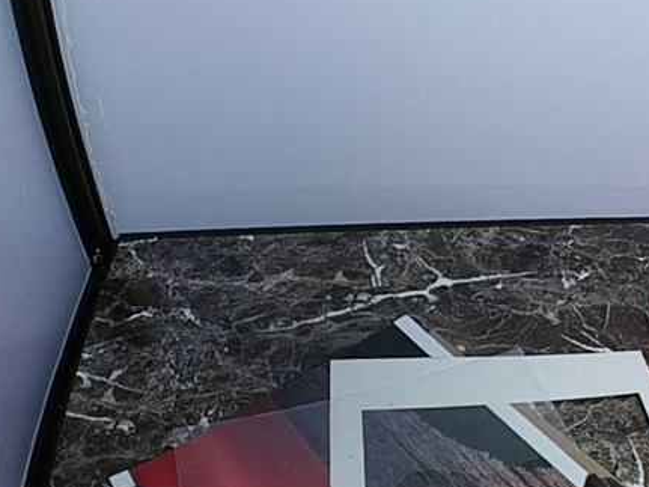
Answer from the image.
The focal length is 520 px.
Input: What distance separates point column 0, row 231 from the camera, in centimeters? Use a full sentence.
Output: The estimated depth of point column 0, row 231 from the camera is 40.1 cm.
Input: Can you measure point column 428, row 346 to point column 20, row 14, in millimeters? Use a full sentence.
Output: In the real scene, point column 428, row 346 and point column 20, row 14 are separated by 493 mm, point to point.
